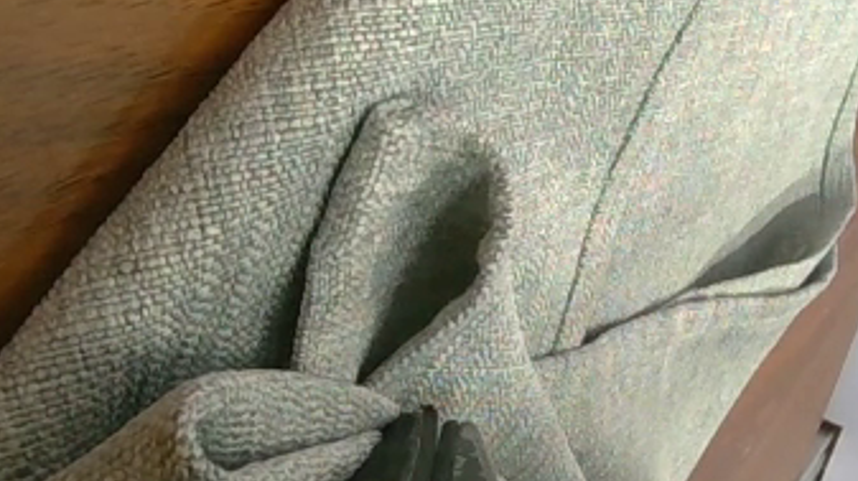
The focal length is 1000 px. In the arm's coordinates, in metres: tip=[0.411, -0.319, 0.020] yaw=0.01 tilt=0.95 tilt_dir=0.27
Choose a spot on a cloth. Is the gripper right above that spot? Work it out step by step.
Cloth: at (469, 240)
Going straight down, the gripper lands at: (372, 402)
Gap right in the image ≈ 0.007 m
Gap up in the image ≈ 0.031 m
Image right, in the arm's axes = (cos(yaw), sin(yaw)) = (cos(0.01), sin(0.01)) = (1.000, 0.010)
Image up, in the arm's axes = (-sin(yaw), cos(yaw)) = (-0.010, 1.000)
Move = gap right · image right + gap up · image up = 0.007 · (1.000, 0.010) + 0.031 · (-0.010, 1.000) = (0.007, 0.031) m
Goal = tip + move = (0.411, -0.319) + (0.007, 0.031) = (0.418, -0.288) m
Distance to move = √(0.007² + 0.031²) = 0.032 m
Lined up (within 0.02 m)? 0.032 ≥ 0.02, so no
